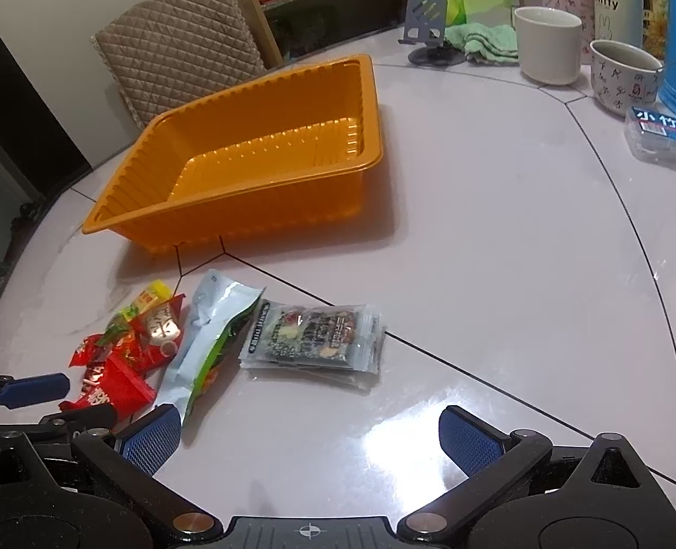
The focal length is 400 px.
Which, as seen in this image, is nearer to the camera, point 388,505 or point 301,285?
point 388,505

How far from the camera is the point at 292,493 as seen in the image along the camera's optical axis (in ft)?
0.66

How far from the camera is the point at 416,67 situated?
49.0cm

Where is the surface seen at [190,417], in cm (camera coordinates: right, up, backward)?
(-10.1, -9.7, -24.6)

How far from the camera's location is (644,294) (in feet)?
0.71

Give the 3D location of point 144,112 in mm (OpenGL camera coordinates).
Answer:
(-582, 515, -1045)

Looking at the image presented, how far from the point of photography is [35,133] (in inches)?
87.53

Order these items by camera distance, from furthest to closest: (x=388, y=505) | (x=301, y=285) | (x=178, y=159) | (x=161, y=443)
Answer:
(x=178, y=159) > (x=301, y=285) > (x=388, y=505) > (x=161, y=443)

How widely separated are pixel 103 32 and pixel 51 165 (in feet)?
7.39

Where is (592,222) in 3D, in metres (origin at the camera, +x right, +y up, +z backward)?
(0.200, 0.045, -0.264)

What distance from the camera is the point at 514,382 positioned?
210 millimetres

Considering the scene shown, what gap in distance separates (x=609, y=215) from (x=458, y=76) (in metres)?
0.28

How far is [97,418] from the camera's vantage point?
0.20 m

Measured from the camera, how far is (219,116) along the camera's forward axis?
433 mm

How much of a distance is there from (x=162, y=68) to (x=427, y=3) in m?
0.88

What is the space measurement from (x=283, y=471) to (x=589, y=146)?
15.14 inches

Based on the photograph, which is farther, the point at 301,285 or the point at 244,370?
the point at 301,285

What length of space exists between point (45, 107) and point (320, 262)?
10.011ft

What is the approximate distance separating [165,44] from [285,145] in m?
0.87

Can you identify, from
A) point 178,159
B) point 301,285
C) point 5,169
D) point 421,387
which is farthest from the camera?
point 5,169

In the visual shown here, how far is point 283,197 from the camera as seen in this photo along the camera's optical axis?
30.0 cm

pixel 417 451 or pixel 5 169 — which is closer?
pixel 417 451

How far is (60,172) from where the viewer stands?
2526 millimetres
